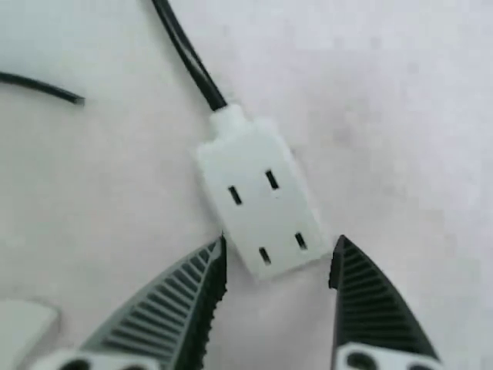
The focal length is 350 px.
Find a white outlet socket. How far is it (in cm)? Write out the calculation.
Pixel: (257, 196)
Edge pixels: (219, 111), (293, 268)
Size in the image = sqrt((293 - 219)^2 + (268 - 111)^2) = 174 px
True size: about 5.7 cm
Depth = focal length * true size / size in the image = 350 * 5.7 / 174 = 11.5 cm
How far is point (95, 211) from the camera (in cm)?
12.4
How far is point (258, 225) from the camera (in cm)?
11.4
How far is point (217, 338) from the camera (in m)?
0.136
